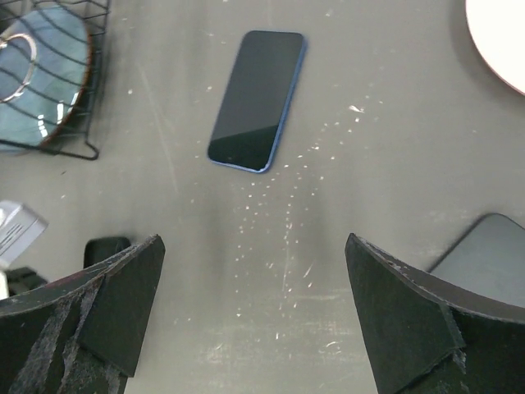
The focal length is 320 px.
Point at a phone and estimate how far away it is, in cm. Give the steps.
Position in the image: (265, 74)
Endpoints: (236, 168), (277, 32)
Apparent size = sqrt((277 - 236)**2 + (168 - 32)**2) = 142 px
Real size ~ 14.6 cm
Distance = focal length * real size / apparent size = 320 * 14.6 / 142 = 32.9 cm
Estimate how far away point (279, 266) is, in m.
0.298
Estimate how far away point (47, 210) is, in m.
0.418
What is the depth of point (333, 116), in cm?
29.9
